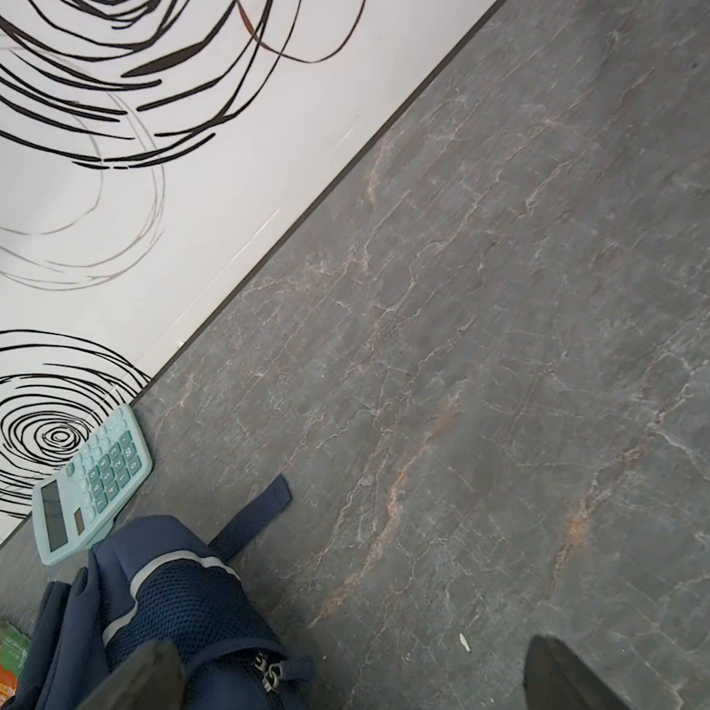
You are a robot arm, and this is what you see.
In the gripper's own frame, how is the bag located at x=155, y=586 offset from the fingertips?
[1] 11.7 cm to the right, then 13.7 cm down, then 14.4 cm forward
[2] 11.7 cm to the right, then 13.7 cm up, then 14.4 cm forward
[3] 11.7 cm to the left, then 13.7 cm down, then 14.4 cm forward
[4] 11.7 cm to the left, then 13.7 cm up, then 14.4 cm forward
3

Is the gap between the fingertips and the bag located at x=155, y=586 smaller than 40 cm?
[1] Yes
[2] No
1

